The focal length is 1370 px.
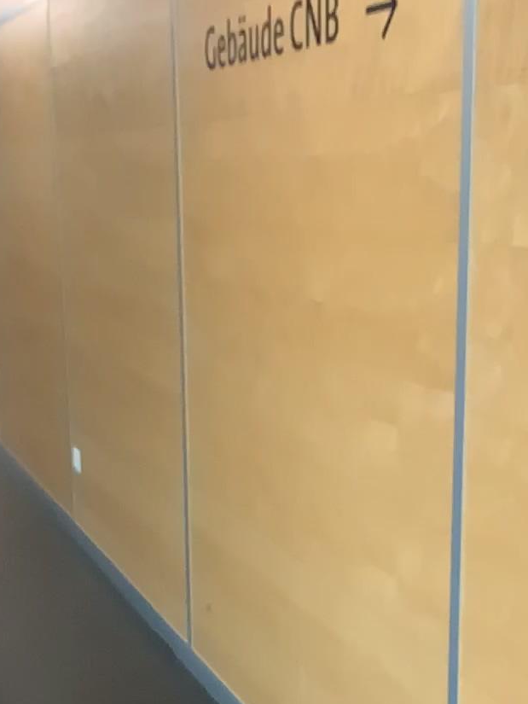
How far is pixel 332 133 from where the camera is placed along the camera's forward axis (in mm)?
2781

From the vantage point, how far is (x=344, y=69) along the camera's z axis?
271 centimetres

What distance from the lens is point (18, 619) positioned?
4417 millimetres

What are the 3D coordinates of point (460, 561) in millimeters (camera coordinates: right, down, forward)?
(337, 361, 2338)

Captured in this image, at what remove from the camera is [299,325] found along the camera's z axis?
3.00m

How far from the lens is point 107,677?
394 cm

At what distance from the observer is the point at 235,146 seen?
3321 millimetres

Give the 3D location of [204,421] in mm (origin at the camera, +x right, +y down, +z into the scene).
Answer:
(-163, 188, 3700)

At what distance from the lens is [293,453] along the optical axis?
3.07 meters

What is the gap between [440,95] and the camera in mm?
2319

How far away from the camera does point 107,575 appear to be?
16.2 feet

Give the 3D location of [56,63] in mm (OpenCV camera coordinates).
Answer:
(-747, -1032, 5061)
